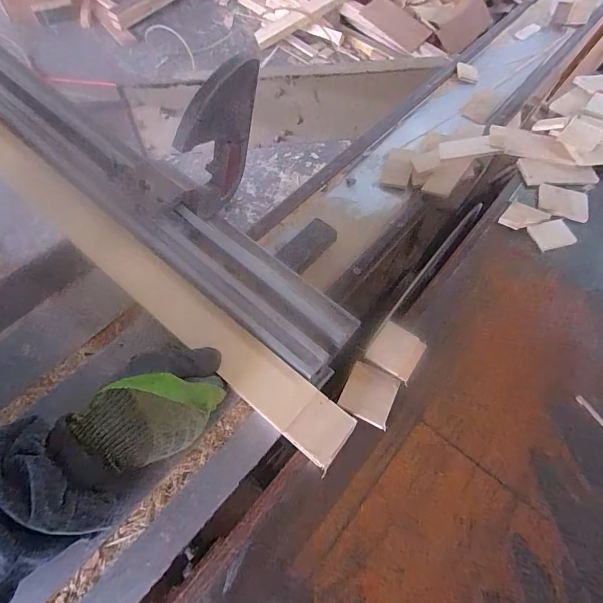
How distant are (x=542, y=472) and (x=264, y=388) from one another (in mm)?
287

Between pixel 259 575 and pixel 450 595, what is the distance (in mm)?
164

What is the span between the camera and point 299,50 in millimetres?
2437

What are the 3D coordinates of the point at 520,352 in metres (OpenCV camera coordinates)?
(0.259, 0.060, 0.450)

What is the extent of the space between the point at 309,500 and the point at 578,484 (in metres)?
0.265

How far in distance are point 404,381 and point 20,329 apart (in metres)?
0.421

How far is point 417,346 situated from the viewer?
0.412m

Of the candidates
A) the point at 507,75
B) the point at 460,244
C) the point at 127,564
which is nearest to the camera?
the point at 127,564

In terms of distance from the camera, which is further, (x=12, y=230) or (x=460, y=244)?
(x=12, y=230)

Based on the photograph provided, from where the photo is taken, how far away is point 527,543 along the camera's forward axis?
0.347 m

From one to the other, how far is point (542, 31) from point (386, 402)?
4.379 feet

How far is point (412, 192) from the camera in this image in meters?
0.714

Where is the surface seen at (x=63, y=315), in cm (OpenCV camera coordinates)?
(-27.0, 1.6, 41.6)

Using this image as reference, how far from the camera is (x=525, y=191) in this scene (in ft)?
1.869

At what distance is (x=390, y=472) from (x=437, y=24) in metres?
2.773

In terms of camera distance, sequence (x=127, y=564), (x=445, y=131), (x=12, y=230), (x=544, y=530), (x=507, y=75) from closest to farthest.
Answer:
1. (x=127, y=564)
2. (x=544, y=530)
3. (x=12, y=230)
4. (x=445, y=131)
5. (x=507, y=75)

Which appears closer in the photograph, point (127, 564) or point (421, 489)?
point (127, 564)

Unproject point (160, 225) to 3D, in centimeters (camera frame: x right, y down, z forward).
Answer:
(-16.0, -8.6, 41.8)

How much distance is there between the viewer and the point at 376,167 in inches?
29.81

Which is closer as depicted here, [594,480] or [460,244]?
[594,480]

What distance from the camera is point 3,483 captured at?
0.793 ft

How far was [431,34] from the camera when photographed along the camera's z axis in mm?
2328

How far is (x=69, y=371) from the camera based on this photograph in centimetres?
39.4
